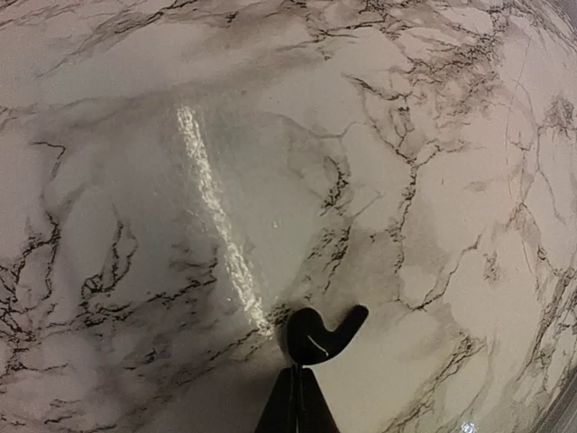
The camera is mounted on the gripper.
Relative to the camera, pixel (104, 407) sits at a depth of 8 centimeters.
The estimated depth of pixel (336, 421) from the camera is 10 centimeters.
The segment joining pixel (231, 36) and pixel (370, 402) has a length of 16 centimeters.
